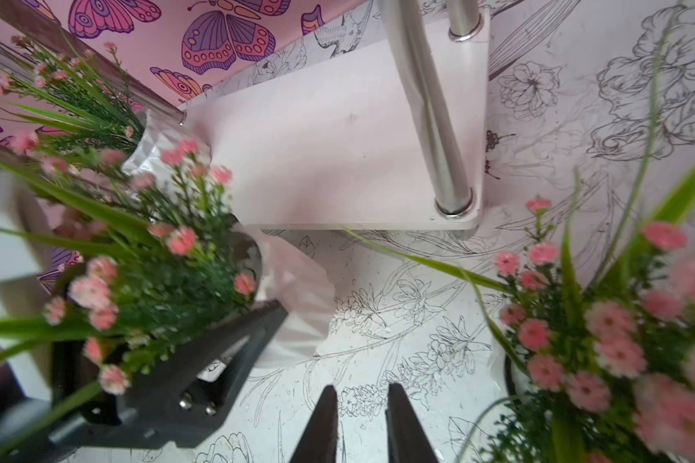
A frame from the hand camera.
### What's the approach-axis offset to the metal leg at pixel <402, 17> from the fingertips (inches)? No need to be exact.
2 in

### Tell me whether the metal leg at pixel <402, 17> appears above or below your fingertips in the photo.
Above

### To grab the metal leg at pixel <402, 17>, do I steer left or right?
Right

